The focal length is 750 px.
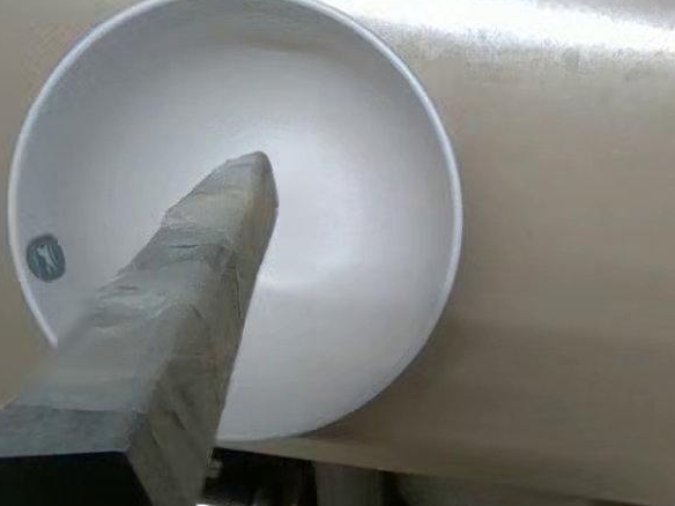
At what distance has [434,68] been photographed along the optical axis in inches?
9.55

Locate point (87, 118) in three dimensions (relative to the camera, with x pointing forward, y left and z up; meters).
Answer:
(0.215, 0.066, 0.037)

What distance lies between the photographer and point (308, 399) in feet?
0.66

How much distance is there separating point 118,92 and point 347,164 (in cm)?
6.8

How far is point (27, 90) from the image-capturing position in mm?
268

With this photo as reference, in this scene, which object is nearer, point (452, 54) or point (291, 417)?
point (291, 417)

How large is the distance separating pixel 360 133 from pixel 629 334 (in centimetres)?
11.0

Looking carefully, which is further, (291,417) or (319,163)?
(319,163)

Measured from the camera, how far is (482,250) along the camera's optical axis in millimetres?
245

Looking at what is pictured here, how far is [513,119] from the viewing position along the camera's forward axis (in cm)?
23.9

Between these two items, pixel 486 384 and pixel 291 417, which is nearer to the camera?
pixel 291 417

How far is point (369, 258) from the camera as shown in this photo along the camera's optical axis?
23.2 cm

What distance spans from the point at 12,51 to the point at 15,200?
0.09 metres

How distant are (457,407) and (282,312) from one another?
0.221 feet

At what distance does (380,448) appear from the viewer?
25.8 centimetres

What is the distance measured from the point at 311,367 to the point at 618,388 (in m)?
0.10

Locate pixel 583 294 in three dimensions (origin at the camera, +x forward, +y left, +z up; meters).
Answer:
(0.240, -0.082, -0.014)

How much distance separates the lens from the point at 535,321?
0.799 ft

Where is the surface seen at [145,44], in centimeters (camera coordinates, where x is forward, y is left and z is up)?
(20.9, 5.0, 5.6)

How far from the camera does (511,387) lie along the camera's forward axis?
24.7 centimetres

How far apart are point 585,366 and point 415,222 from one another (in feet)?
0.27
